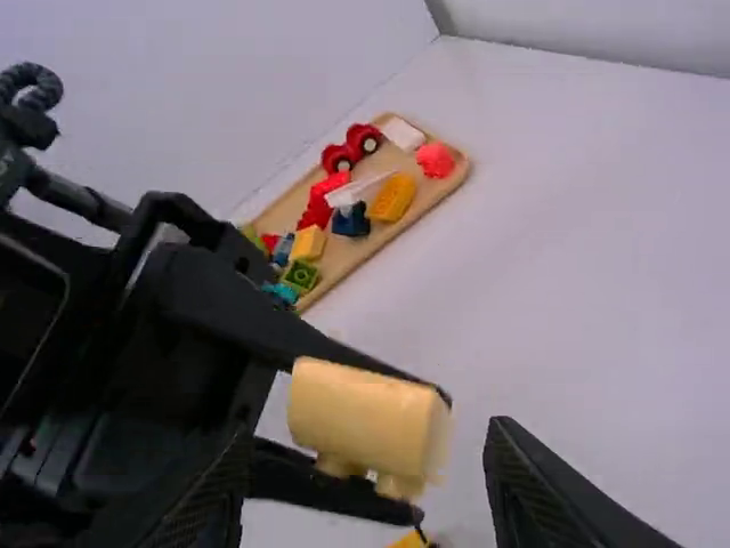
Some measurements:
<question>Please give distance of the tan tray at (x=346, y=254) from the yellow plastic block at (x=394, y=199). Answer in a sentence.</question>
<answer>From the tan tray at (x=346, y=254) to the yellow plastic block at (x=394, y=199) it is 8.4 centimetres.</answer>
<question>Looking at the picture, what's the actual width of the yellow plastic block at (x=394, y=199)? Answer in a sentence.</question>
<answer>To grasp the yellow plastic block at (x=394, y=199), the gripper must open about 3.8 centimetres.</answer>
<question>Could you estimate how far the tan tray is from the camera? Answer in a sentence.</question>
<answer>The tan tray sits 51.8 centimetres from the camera.</answer>
